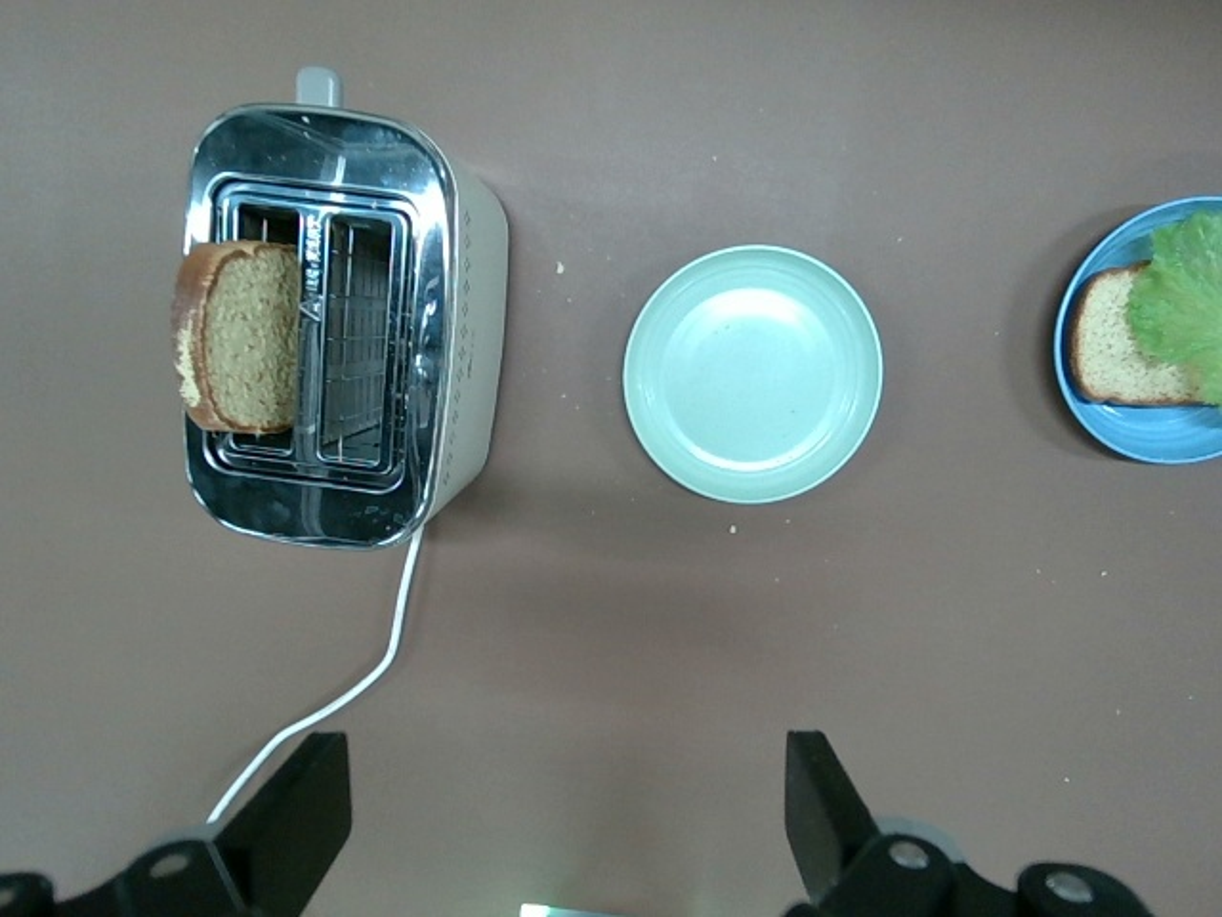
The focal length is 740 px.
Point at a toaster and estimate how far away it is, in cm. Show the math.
Position in the image: (401, 237)
Endpoints: (328, 544), (354, 111)
Apparent size = √((354 − 328)² + (544 − 111)²) = 434 px
Actual size ≈ 24.3 cm
Distance = focal length × actual size ÷ apparent size = 740 × 24.3 ÷ 434 = 41.4 cm
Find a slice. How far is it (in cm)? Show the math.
Position in the image: (239, 287)
Endpoints: (235, 241), (235, 430)
Apparent size = 430 − 241 = 189 px
Actual size ≈ 10.1 cm
Distance = focal length × actual size ÷ apparent size = 740 × 10.1 ÷ 189 = 39.5 cm
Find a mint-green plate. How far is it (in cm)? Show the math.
Position in the image: (753, 363)
Endpoints: (753, 245), (753, 503)
Apparent size = 503 − 245 = 258 px
Actual size ≈ 19.9 cm
Distance = focal length × actual size ÷ apparent size = 740 × 19.9 ÷ 258 = 57.1 cm
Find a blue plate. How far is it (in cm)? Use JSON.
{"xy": [1148, 434], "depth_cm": 57.8}
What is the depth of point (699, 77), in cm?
55.2
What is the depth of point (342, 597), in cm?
64.2
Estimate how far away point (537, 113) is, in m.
0.561
